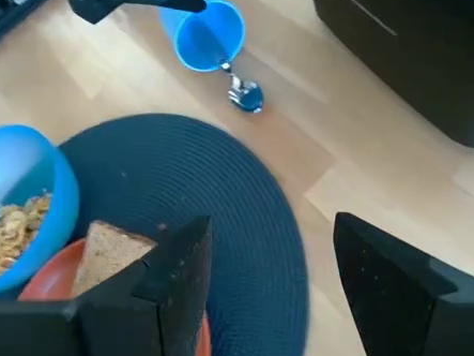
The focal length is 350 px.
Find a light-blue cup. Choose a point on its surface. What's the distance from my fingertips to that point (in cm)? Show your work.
Where the fingertips would meet: pixel (268, 234), depth ≈ 10.9 cm
Light-blue cup: pixel (207, 33), depth ≈ 39.8 cm
Ahead = object depth - fingertip depth = 39.8 - 10.9 = 28.9 cm
Right of the fingertips ≈ -4.3 cm
Down from the fingertips ≈ -18.1 cm
Total distance = √(ahead² + right² + down²) = √(28.9² + (-4.3)² + (-18.1)²) = 34.4 cm
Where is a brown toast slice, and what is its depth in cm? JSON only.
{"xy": [116, 247], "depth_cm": 30.1}
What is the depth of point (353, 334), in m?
0.26
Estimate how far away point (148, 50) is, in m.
0.45
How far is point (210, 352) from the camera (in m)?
0.26
